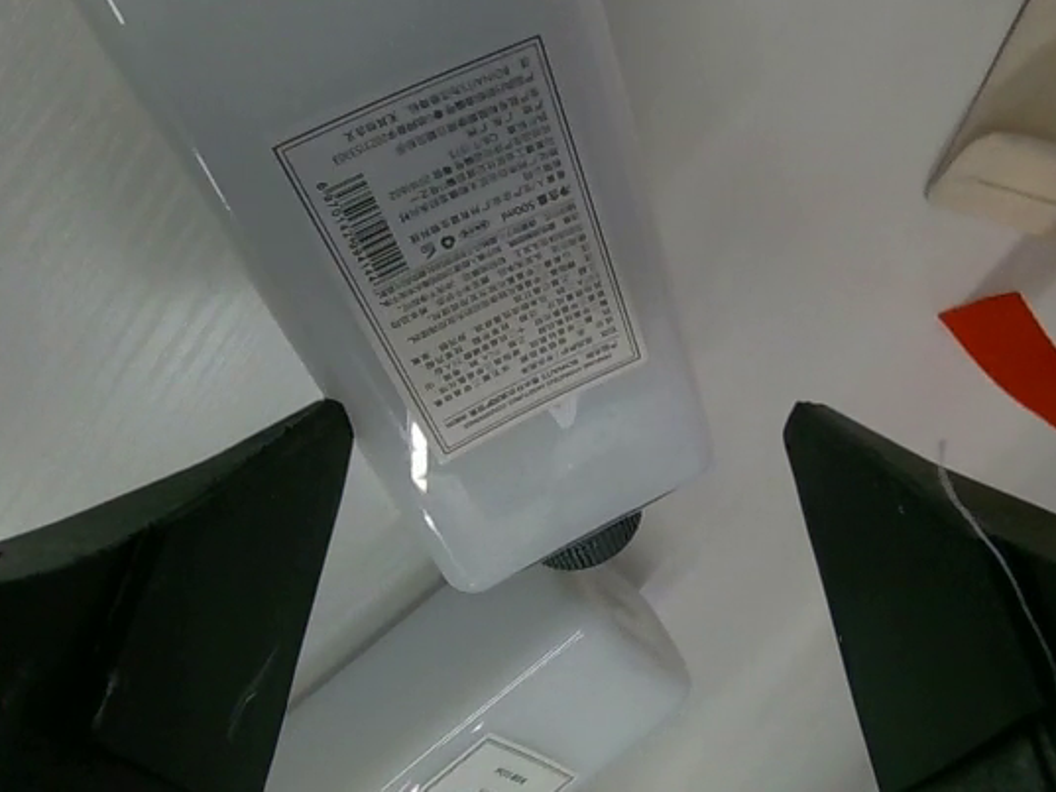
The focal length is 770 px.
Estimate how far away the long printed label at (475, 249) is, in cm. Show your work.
True size ≈ 4.7 cm
Endpoints: (359, 301), (591, 198)
Size in the image = √((591 - 359)² + (301 - 198)²) = 254 px
Depth = focal length × true size / size in the image = 770 × 4.7 / 254 = 14.2 cm
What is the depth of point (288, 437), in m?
0.122
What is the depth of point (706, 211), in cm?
21.4
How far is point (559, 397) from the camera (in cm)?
16.7
